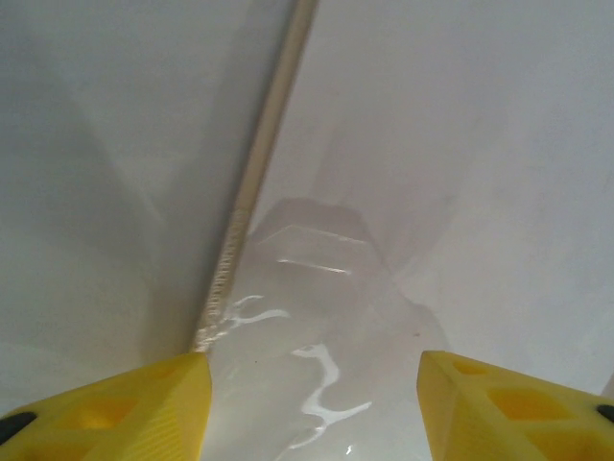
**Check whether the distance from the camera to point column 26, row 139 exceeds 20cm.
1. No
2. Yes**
1

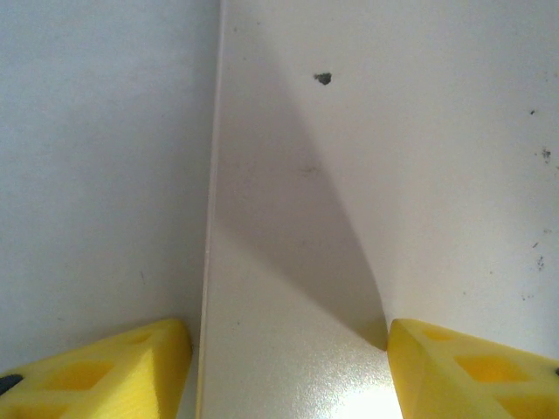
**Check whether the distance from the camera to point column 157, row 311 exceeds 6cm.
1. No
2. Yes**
2

